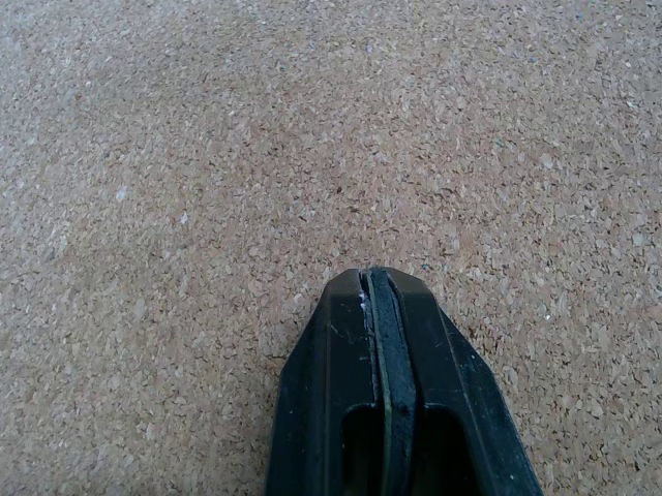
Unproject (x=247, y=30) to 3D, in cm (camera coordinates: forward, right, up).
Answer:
(14.8, -3.0, 8.1)

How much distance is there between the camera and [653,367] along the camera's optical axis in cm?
9.4

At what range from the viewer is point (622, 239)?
0.105 meters

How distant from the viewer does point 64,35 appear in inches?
6.30

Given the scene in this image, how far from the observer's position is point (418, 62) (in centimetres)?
13.4

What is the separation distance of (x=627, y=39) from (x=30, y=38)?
0.715ft

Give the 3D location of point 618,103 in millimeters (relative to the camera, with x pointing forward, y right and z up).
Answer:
(120, 85, 44)

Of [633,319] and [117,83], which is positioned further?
[117,83]

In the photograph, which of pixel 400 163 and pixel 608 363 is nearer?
pixel 608 363

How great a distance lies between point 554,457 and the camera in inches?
3.52

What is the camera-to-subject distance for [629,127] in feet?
0.382

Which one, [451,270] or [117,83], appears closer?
[451,270]

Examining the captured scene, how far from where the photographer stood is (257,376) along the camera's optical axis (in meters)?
0.103

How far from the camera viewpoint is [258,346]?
0.106m

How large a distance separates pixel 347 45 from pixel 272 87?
0.030m

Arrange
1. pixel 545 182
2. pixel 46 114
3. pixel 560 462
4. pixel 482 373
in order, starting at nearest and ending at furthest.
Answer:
pixel 482 373, pixel 560 462, pixel 545 182, pixel 46 114

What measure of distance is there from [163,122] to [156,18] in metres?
0.053

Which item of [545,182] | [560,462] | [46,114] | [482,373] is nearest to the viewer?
[482,373]

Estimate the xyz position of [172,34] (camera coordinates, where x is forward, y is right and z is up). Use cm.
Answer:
(15.2, -6.0, 8.2)

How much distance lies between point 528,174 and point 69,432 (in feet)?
0.464

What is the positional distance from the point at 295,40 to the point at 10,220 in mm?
112

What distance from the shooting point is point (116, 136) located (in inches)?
5.41

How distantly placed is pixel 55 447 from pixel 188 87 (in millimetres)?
116
